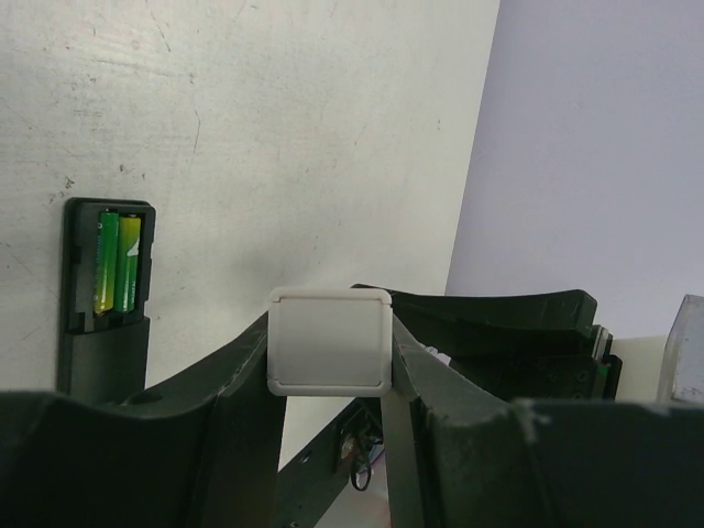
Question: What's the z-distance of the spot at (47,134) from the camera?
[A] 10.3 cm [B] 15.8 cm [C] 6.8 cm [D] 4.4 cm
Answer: [B]

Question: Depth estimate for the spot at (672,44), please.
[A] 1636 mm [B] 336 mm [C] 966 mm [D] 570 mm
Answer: [D]

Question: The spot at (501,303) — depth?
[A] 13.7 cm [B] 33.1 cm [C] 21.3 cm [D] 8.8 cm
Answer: [C]

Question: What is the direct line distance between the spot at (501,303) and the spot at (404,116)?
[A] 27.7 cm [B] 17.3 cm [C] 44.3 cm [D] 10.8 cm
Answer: [A]

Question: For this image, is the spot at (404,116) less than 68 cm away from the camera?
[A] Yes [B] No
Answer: [A]

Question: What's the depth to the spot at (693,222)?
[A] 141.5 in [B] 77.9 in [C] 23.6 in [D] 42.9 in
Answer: [C]

